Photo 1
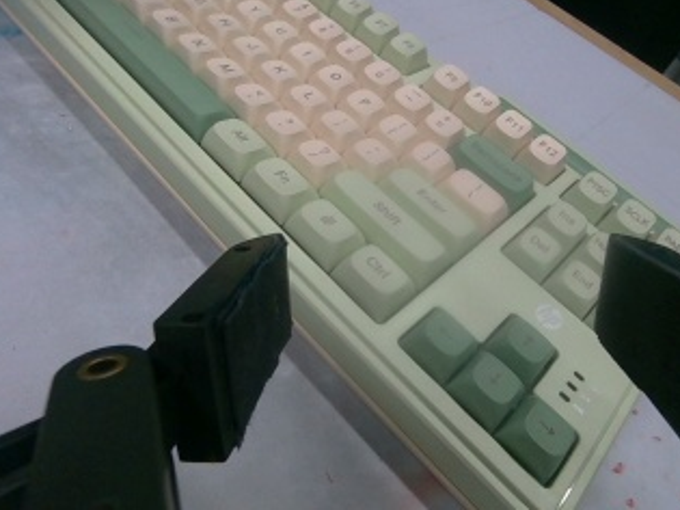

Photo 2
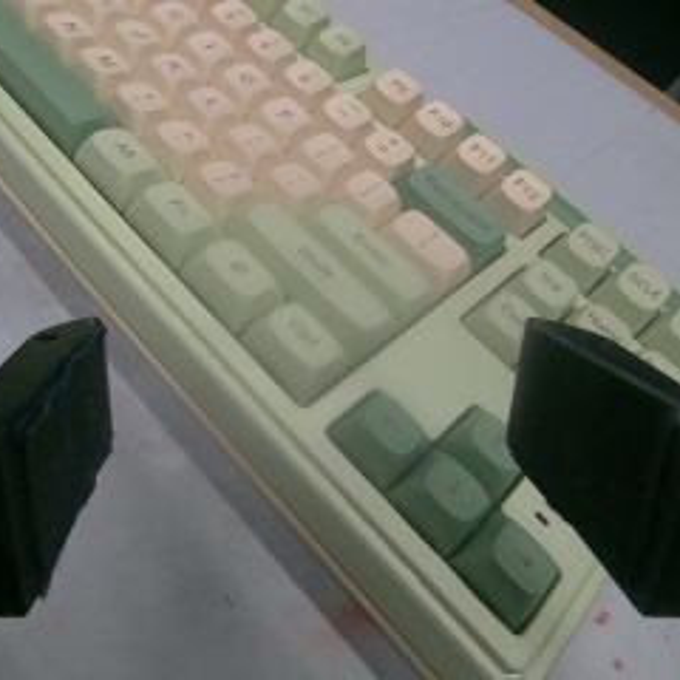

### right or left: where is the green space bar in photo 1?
Left.

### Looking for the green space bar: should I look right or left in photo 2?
Left.

